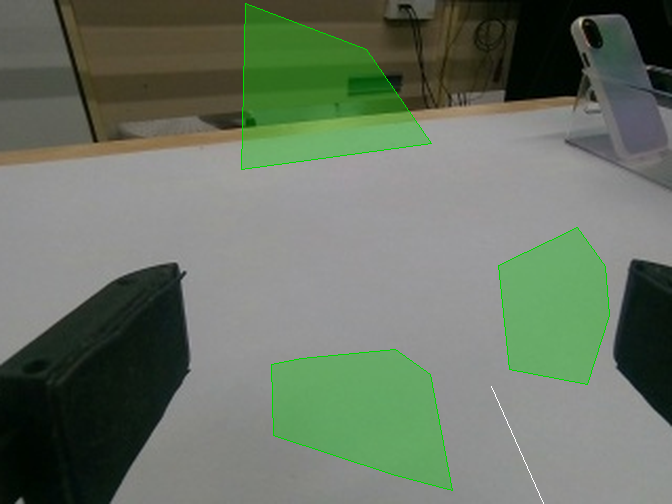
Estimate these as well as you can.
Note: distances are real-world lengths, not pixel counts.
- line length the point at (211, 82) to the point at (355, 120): 97.1 centimeters
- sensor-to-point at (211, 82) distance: 138.5 centimeters
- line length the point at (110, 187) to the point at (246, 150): 12.2 centimeters
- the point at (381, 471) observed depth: 16.6 centimeters
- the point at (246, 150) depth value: 42.1 centimeters
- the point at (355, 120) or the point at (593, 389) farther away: the point at (355, 120)
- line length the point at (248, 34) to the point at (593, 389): 140.0 centimeters
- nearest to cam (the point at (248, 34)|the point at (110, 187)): the point at (110, 187)
